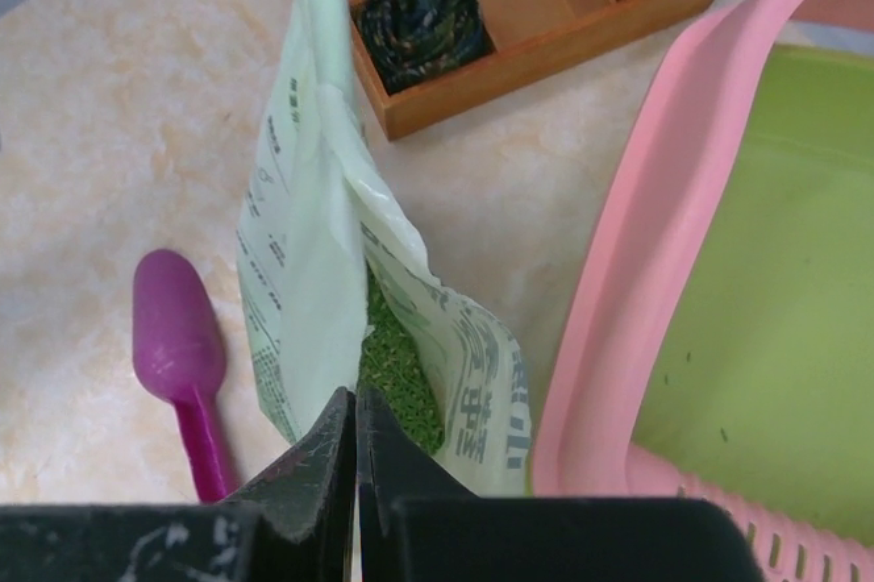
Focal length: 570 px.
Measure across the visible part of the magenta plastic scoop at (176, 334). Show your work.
Actual size ≈ 16.2 cm
Opposite edges: (168, 251), (191, 471)
Size in the image = √((191 - 168)² + (471 - 251)²) = 221 px
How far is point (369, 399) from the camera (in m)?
0.131
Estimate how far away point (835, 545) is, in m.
0.273
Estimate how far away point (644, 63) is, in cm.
42.6
